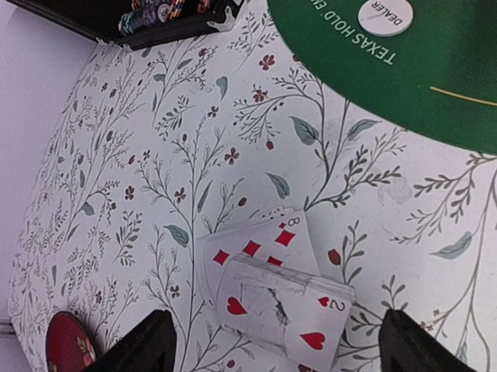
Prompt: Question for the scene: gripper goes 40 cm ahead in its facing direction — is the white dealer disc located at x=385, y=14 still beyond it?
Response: nope

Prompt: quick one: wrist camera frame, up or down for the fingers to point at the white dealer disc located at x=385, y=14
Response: up

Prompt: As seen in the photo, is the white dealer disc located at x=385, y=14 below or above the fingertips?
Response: above

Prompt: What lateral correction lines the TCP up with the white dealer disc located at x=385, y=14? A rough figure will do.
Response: right: 9 cm

